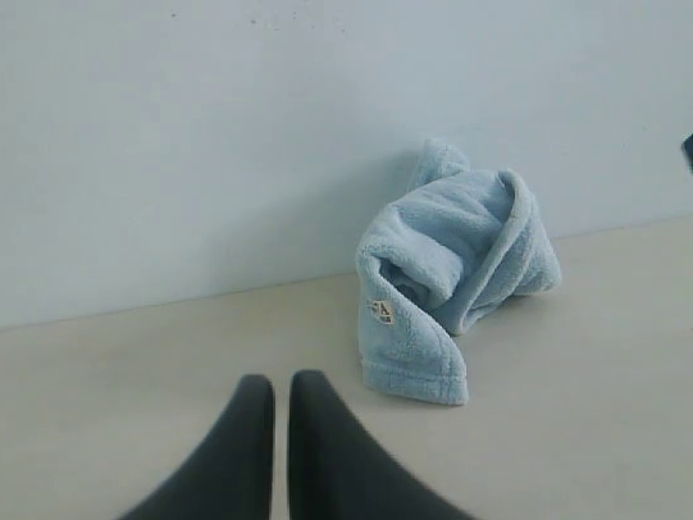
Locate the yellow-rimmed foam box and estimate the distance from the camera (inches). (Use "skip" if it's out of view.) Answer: skip
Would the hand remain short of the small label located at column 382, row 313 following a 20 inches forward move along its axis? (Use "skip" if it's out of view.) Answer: Nope.
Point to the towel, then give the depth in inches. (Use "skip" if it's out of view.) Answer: column 448, row 283, 20.2 inches
